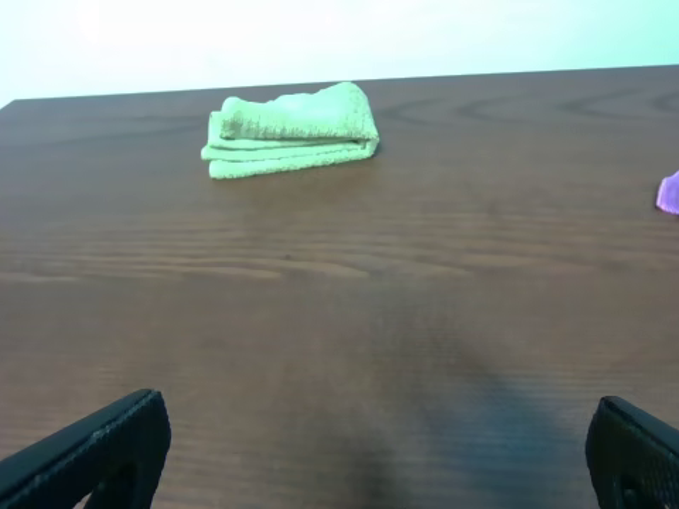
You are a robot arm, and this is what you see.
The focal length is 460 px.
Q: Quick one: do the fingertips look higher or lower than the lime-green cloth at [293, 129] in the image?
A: lower
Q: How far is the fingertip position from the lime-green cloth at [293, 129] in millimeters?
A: 363 millimeters
